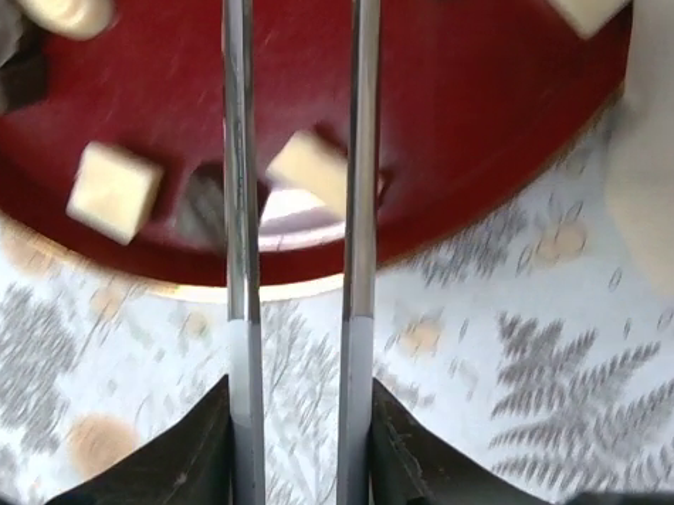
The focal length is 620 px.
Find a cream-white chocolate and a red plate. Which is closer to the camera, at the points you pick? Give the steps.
Cream-white chocolate: pixel (117, 179), depth ≈ 21.7 cm
Red plate: pixel (497, 85), depth ≈ 18.9 cm
Comparison: 18.9 < 21.7
Closer to the camera: red plate
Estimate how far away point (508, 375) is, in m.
0.226
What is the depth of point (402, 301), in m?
0.227
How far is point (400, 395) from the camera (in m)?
0.241
